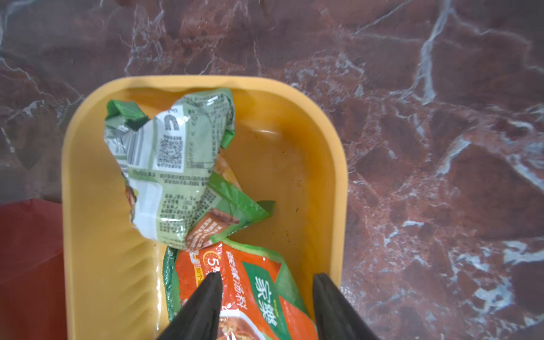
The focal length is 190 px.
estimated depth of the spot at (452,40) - 13.8 centimetres
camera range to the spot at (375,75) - 14.7 centimetres
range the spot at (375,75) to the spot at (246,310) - 19.2 centimetres
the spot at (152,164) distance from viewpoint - 9.0 centimetres
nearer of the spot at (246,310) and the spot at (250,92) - the spot at (250,92)
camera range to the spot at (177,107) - 9.2 centimetres
